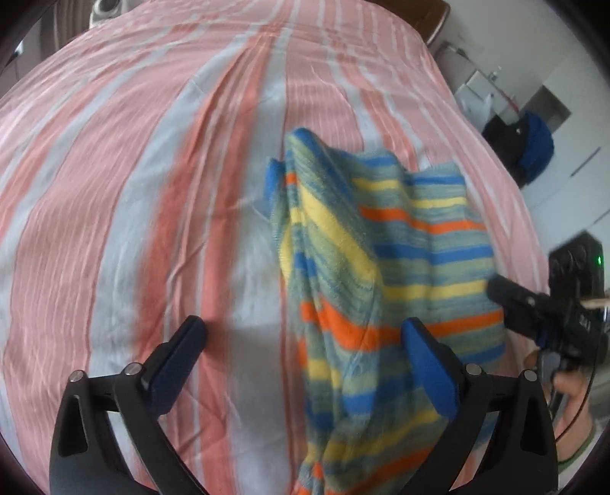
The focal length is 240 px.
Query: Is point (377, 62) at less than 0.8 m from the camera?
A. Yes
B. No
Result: A.
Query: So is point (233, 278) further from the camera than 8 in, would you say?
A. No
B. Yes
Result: A.
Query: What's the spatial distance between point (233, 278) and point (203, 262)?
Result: 18 mm
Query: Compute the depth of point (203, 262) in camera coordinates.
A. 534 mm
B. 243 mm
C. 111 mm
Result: C.
